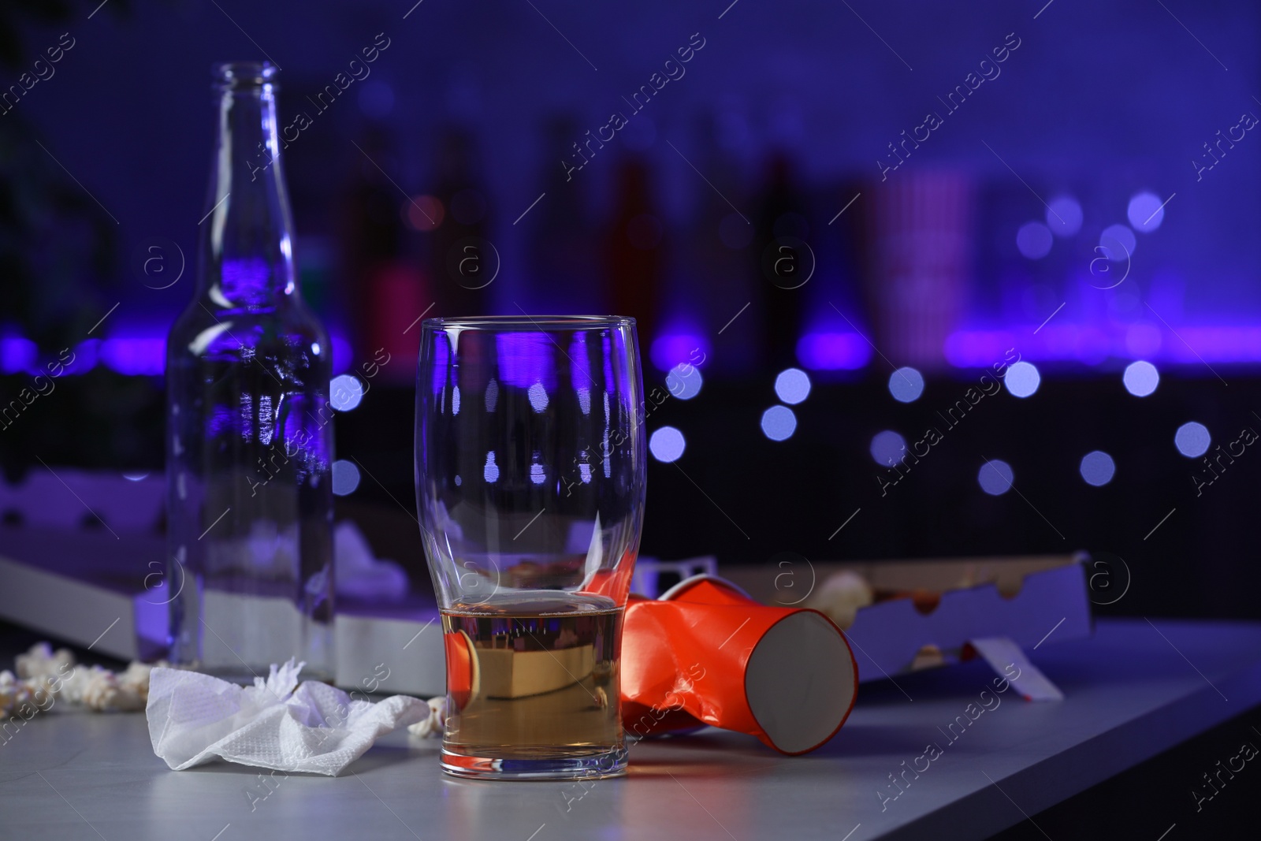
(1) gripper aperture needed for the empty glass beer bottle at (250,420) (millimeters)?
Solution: Approximately 63 mm
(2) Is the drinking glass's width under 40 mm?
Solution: No
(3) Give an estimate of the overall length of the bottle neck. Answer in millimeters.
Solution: Approximately 93 mm
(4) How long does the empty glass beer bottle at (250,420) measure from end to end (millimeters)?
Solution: Approximately 242 mm
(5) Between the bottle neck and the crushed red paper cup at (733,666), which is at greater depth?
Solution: The bottle neck
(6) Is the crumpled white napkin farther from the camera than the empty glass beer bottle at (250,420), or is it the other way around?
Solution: The empty glass beer bottle
